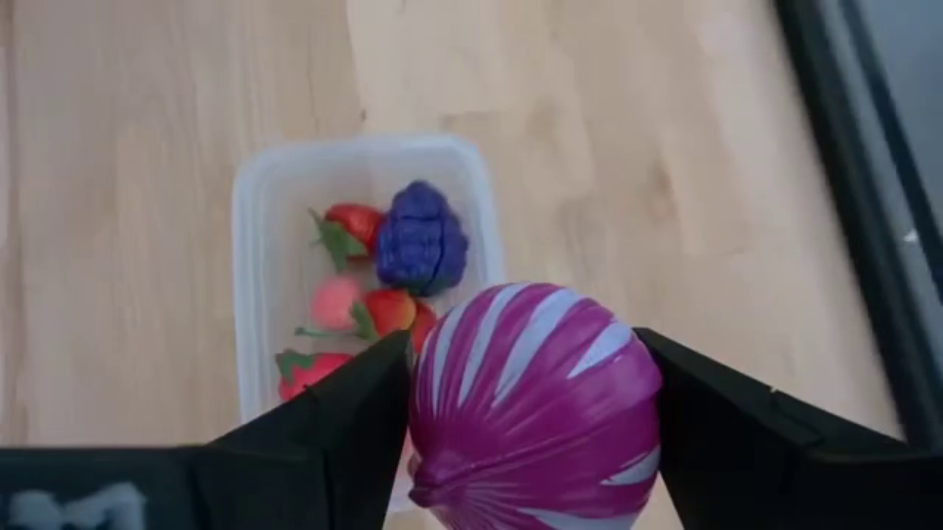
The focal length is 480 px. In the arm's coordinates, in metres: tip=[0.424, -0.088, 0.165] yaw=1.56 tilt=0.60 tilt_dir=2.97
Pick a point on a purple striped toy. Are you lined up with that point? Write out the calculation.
Purple striped toy: at (535, 417)
Where the gripper would land if it went straight down: (519, 350)
Offset right in the image: about -0.004 m
Offset up in the image: about -0.013 m
Image right, in the arm's axes = (cos(yaw), sin(yaw)) = (cos(1.56), sin(1.56)) = (0.011, 1.000)
Image up, in the arm's axes = (-sin(yaw), cos(yaw)) = (-1.000, 0.011)
Move = offset right * image right + offset up * image up = -0.004 * (0.011, 1.000) + (-0.013) * (-1.000, 0.011) = (0.013, -0.004) m
Target = tip + move = (0.424, -0.088) + (0.013, -0.004) = (0.437, -0.092) m
Length of the move = sqrt(0.013^2 + (-0.004)^2) = 0.014 m
Lined up (within 0.02 m)? 0.014 < 0.02, so yes
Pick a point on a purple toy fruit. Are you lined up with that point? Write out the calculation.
Purple toy fruit: at (420, 237)
Where the gripper would land if it went straight down: (519, 350)
Offset right in the image: about -0.025 m
Offset up in the image: about 0.063 m
Image right, in the arm's axes = (cos(yaw), sin(yaw)) = (cos(1.56), sin(1.56)) = (0.011, 1.000)
Image up, in the arm's axes = (-sin(yaw), cos(yaw)) = (-1.000, 0.011)
Move = offset right * image right + offset up * image up = -0.025 * (0.011, 1.000) + 0.063 * (-1.000, 0.011) = (-0.063, -0.024) m
Target = tip + move = (0.424, -0.088) + (-0.063, -0.024) = (0.361, -0.112) m
Length of the move = sqrt((-0.063)^2 + (-0.024)^2) = 0.067 m
Lined up (within 0.02 m)? 0.067 >= 0.02, so no
